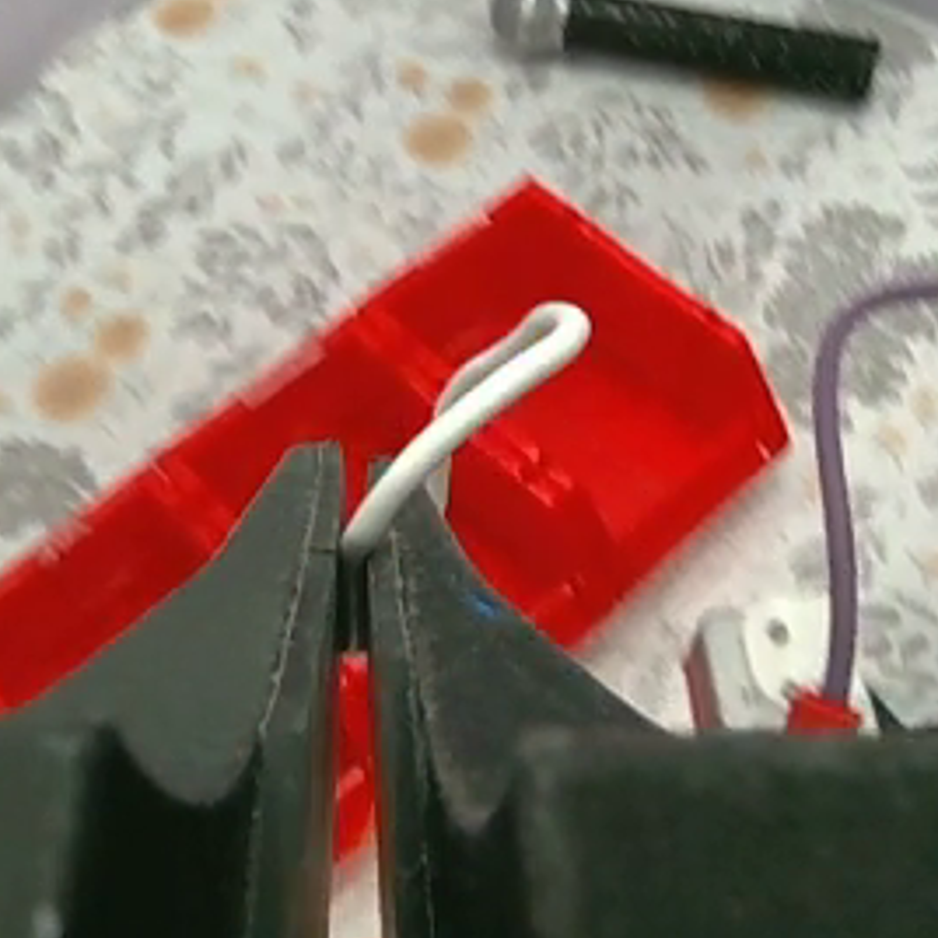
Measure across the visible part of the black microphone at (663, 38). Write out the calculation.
Real span ≈ 22.6 cm
Endpoints: (493, 4), (870, 81)
Span in pixels = √((870 − 493)² + (81 − 4)²) = 385 px
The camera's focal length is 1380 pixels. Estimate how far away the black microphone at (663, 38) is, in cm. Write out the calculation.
Distance from the camera = focal length × real span ÷ span in pixels = 1380 × 22.6 ÷ 385 = 81.0 cm
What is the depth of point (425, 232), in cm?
78.5
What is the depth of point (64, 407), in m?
0.733
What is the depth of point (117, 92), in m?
0.866
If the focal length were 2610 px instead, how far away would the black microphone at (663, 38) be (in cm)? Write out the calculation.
Distance from the camera = focal length × real span ÷ span in pixels = 2610 × 22.6 ÷ 385 = 153.2 cm
